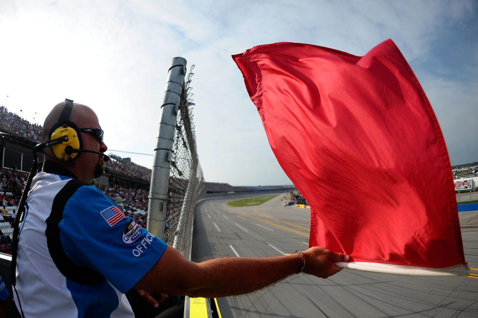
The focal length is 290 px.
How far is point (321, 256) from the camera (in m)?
0.970
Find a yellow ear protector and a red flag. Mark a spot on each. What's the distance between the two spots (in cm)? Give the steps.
Yellow ear protector: pixel (67, 132), depth ≈ 85.1 cm
Red flag: pixel (360, 151), depth ≈ 90.8 cm
Difference across the image ≈ 88.1 cm
Depth difference = 90.8 − 85.1 = 5.7 cm
Straight-line distance = √(difference across the image² + depth difference²) = √(88.1² + 5.7²) = 88.3 cm
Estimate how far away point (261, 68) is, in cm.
128.8
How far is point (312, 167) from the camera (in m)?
1.040
